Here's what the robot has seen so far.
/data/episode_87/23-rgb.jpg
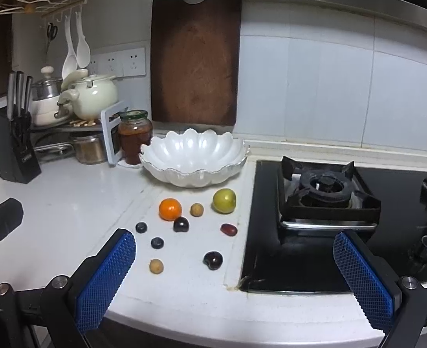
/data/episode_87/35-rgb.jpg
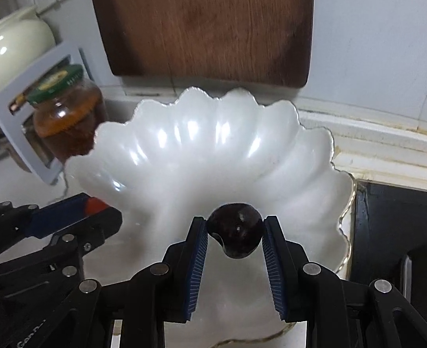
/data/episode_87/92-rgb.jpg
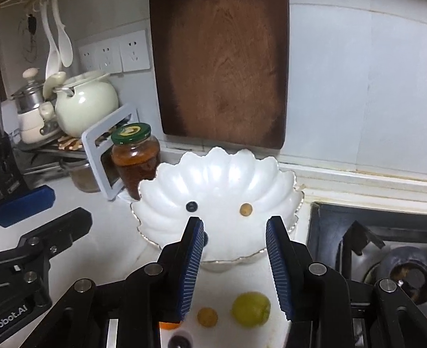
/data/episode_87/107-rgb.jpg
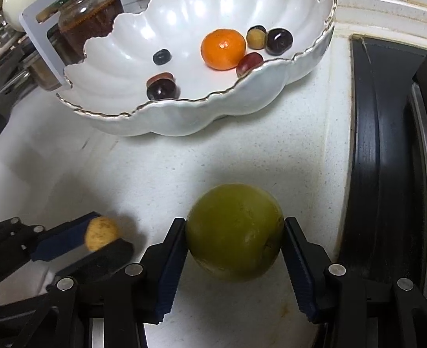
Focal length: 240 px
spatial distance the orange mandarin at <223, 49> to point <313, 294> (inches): 8.3
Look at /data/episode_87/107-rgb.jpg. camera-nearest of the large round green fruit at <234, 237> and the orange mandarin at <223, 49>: large round green fruit
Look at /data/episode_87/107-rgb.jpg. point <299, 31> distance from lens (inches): 8.2
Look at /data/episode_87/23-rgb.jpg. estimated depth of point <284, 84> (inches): 25.3
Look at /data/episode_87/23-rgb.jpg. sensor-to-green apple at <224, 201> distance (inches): 18.3
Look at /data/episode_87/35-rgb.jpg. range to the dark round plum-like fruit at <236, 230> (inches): 4.4
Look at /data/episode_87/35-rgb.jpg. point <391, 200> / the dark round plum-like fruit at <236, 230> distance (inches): 8.5
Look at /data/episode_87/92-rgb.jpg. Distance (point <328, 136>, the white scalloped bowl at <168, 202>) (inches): 13.1
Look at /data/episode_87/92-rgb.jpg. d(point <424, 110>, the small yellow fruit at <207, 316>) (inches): 19.4
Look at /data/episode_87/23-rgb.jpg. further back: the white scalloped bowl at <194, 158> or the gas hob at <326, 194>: white scalloped bowl
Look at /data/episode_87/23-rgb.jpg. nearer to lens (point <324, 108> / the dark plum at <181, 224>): dark plum at <181, 224>
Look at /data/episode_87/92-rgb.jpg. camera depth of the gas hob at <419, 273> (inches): 8.5
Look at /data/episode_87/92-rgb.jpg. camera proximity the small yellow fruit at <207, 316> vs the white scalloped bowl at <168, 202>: small yellow fruit
